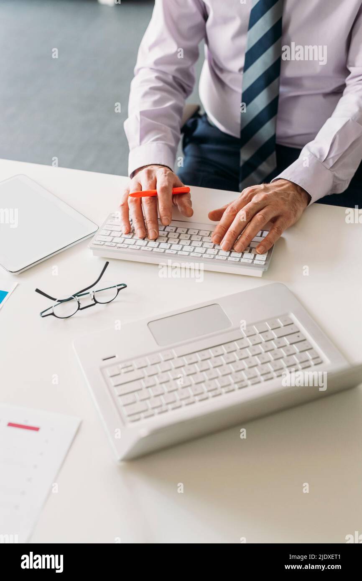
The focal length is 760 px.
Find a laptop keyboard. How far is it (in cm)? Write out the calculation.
Pixel: (208, 369)
Edge pixels: (116, 395), (308, 341)
Apparent span = sqrt((308 - 116)**2 + (395 - 341)**2) = 199 px
True span ~ 26.0 cm
Depth = focal length * true span / apparent span = 760 * 26.0 / 199 = 99.3 cm
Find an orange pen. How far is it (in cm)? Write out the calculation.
Pixel: (154, 192)
Edge pixels: (129, 194), (189, 189)
Apparent span = sqrt((189 - 129)**2 + (194 - 189)**2) = 60 px
True span ~ 9.9 cm
Depth = focal length * true span / apparent span = 760 * 9.9 / 60 = 125.4 cm
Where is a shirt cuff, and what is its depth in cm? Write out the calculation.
Pixel: (309, 176)
Edge pixels: (289, 165), (331, 188)
Apparent span = sqrt((331 - 289)**2 + (188 - 165)**2) = 48 px
True span ~ 8.2 cm
Depth = focal length * true span / apparent span = 760 * 8.2 / 48 = 129.8 cm
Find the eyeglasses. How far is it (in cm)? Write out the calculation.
Pixel: (75, 299)
Edge pixels: (40, 313), (125, 284)
Apparent span = sqrt((125 - 40)**2 + (313 - 284)**2) = 90 px
True span ~ 13.1 cm
Depth = focal length * true span / apparent span = 760 * 13.1 / 90 = 110.6 cm
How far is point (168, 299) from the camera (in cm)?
112.1
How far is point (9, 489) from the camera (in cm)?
92.1
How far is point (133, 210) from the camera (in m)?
1.226
